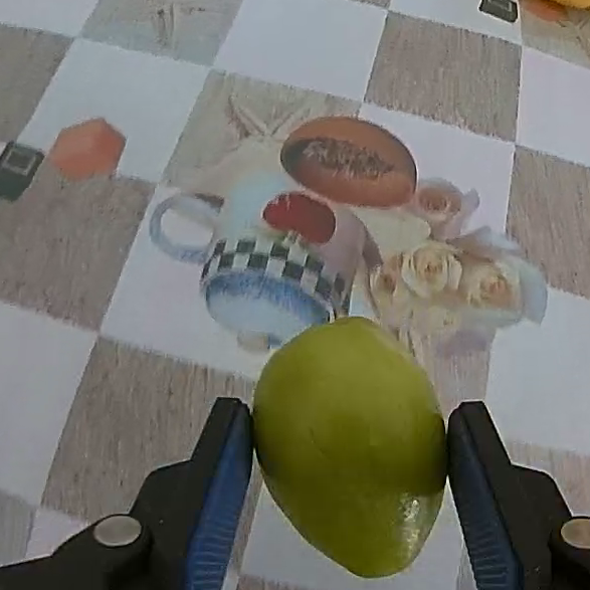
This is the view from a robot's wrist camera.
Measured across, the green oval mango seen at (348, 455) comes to 3.7 cm.
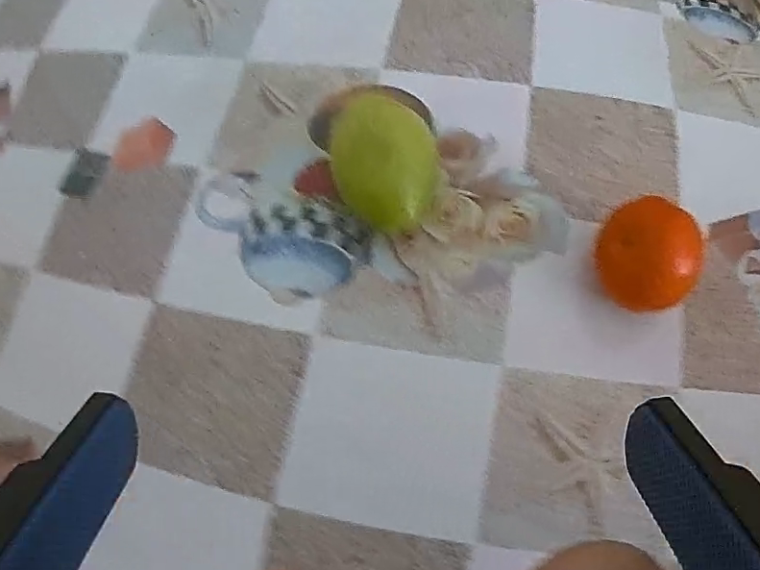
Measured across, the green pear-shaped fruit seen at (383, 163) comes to 4.4 cm.
